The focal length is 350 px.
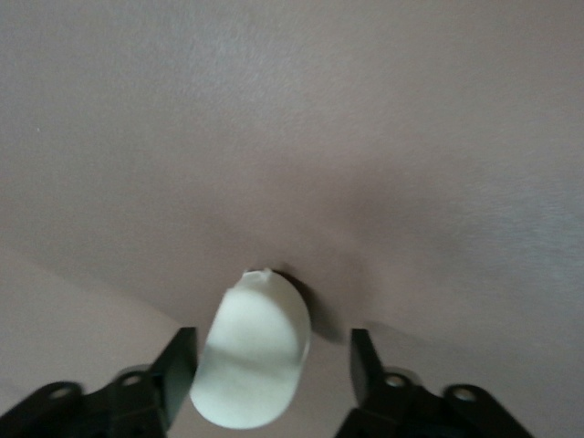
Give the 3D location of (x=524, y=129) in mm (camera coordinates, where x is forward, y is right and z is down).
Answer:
(129, 85, -35)

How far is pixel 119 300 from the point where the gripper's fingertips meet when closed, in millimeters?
83

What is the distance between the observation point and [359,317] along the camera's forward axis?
0.517 feet

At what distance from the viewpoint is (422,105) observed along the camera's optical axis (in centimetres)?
13.3

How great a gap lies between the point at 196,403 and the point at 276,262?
6.6 centimetres

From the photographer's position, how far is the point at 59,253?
178 millimetres

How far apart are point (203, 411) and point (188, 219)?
8.1cm

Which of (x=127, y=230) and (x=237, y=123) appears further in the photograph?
(x=127, y=230)

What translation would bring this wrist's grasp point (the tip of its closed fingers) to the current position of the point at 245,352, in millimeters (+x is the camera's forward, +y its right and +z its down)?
(-29, -8, -12)

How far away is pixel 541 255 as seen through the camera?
0.454 ft

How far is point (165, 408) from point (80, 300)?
99 mm

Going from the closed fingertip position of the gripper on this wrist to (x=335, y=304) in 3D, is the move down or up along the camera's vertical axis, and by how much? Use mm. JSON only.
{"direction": "up", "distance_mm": 26}

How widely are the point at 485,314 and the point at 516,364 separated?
2.7 cm

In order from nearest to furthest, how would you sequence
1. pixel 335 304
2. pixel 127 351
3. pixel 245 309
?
pixel 245 309
pixel 335 304
pixel 127 351

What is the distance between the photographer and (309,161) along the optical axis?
0.15 meters

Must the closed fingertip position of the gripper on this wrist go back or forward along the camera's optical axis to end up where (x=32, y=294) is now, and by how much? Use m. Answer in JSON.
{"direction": "forward", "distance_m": 0.023}

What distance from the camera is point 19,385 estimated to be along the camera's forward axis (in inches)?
8.06

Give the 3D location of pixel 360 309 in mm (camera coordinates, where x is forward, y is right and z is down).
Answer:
(157, 29, 39)

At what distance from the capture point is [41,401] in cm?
9.9

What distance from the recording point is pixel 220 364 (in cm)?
13.6

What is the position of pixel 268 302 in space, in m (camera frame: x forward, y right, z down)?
(0.136, -0.010, 0.030)

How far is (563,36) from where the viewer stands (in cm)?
12.1

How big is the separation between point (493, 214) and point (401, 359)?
74 mm

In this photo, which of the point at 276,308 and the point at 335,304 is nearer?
the point at 276,308

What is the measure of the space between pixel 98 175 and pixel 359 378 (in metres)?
0.14

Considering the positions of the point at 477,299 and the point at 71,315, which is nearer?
the point at 477,299

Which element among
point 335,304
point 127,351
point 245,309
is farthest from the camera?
point 127,351
